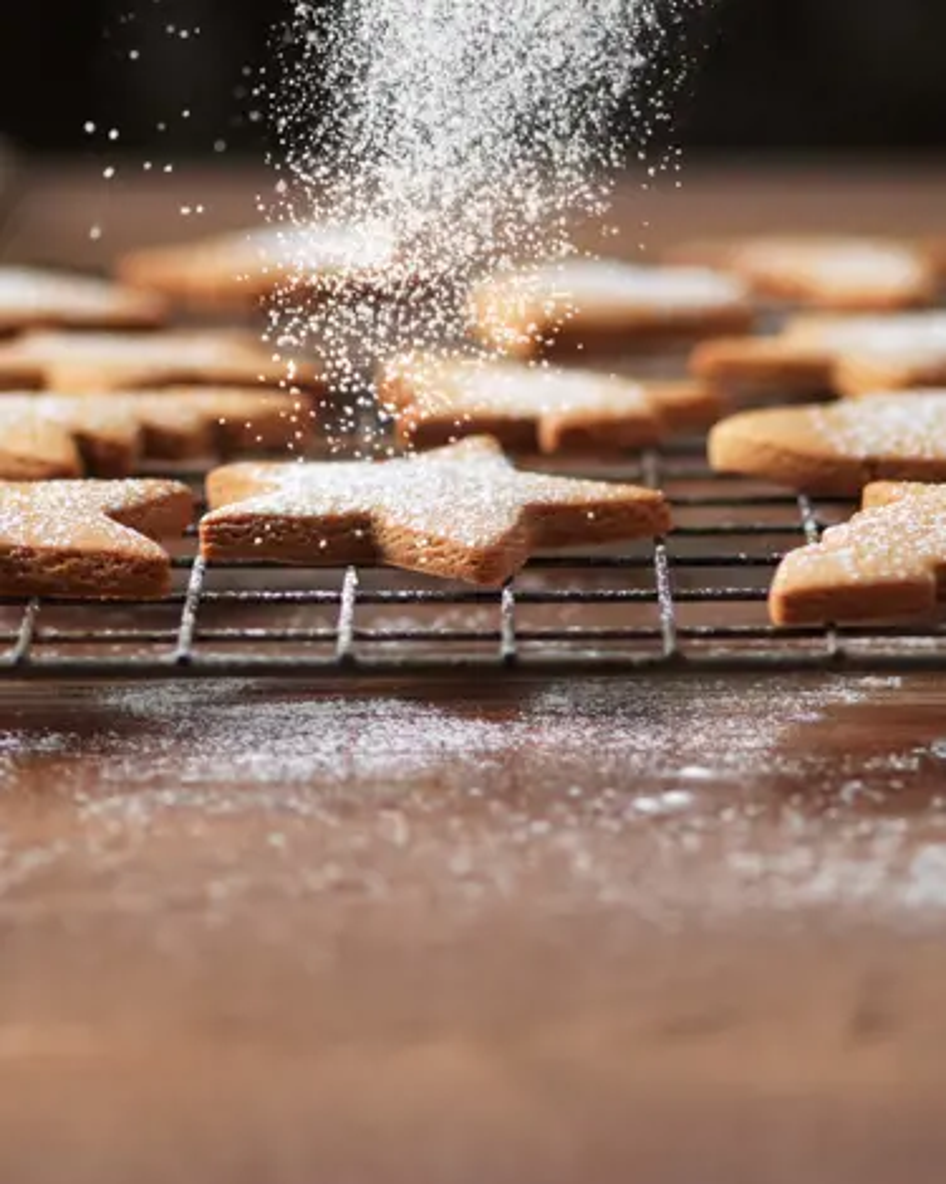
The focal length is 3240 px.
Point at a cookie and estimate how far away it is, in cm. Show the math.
Location: (417, 513)
Edge pixels: (205, 518), (664, 513)
Size in pixels = √((664 − 205)² + (518 − 513)²) = 459 px
Physical size ≈ 7.2 cm
Distance from the camera = focal length × physical size / size in pixels = 3240 × 7.2 / 459 = 50.8 cm
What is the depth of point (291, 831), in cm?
44.9
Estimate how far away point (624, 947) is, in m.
0.425
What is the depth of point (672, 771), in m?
0.466
